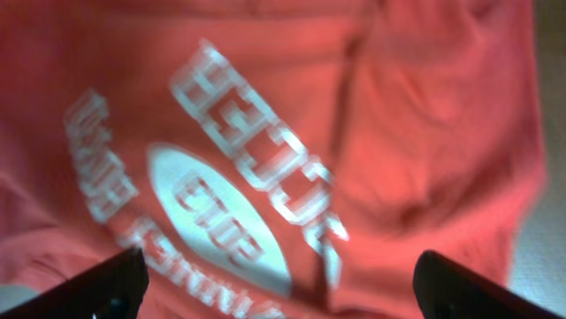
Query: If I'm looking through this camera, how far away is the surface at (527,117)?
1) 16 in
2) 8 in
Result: 2)
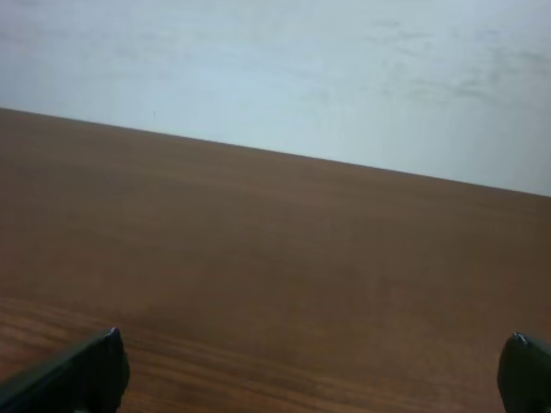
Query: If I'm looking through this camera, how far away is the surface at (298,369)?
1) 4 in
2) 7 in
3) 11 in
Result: 3)
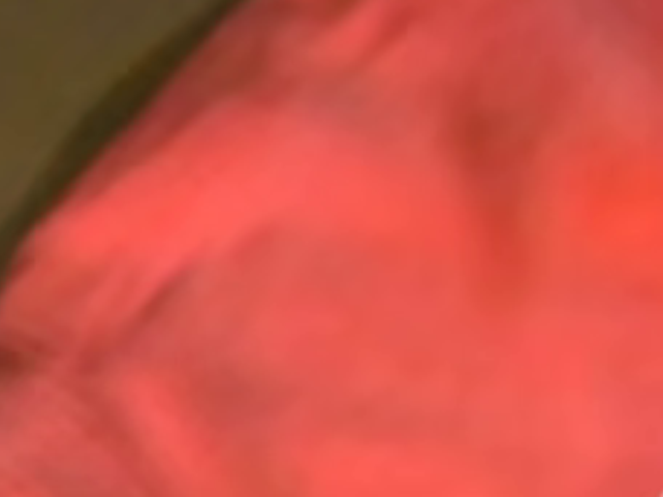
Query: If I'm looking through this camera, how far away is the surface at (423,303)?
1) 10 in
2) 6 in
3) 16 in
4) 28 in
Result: 1)
